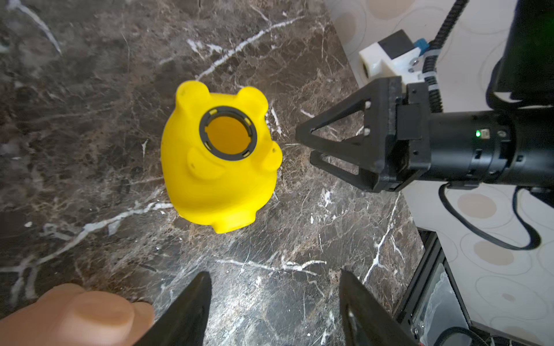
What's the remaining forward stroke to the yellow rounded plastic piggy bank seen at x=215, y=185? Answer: Around 6.1 centimeters
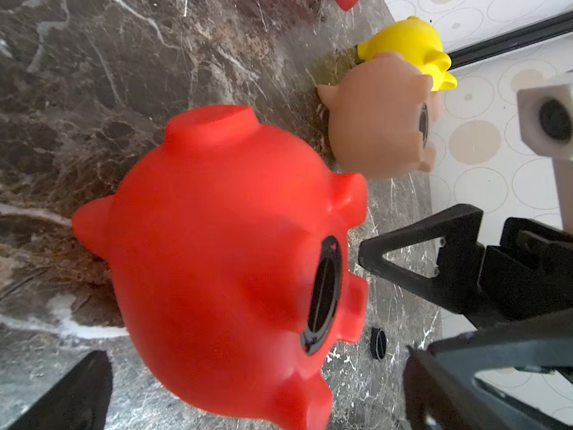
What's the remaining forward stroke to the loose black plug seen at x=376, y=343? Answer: Around 20.3 centimeters
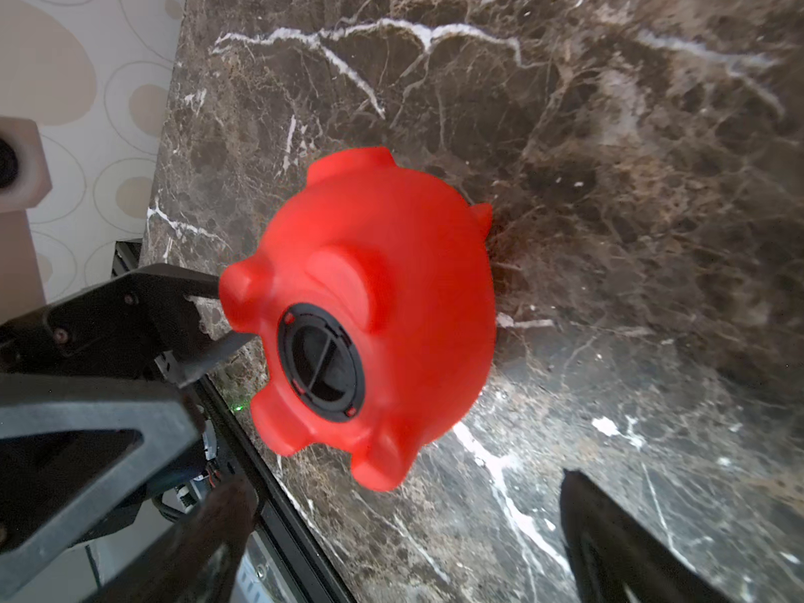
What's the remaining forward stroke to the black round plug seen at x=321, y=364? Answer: Around 3.5 centimeters
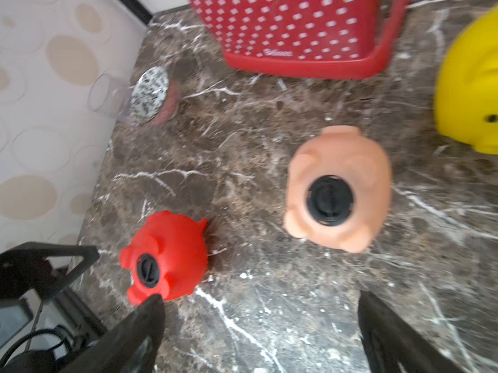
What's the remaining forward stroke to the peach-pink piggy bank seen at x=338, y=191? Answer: Around 10.6 centimeters
